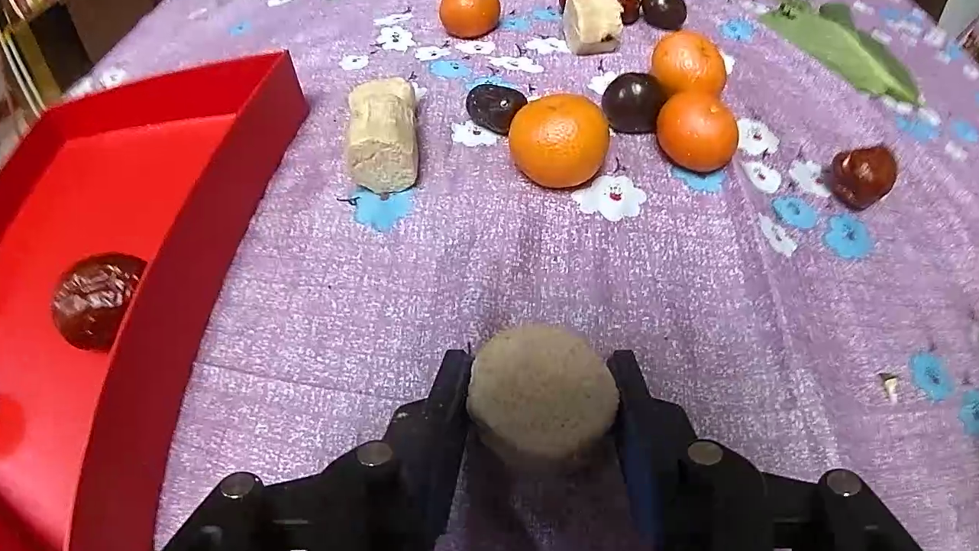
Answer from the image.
Carrying the small orange at (560,134) to the beige chunk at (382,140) means a horizontal move to the left in the frame.
The horizontal direction the small orange at (560,134) must move in the image to reach the red tray at (157,169) is left.
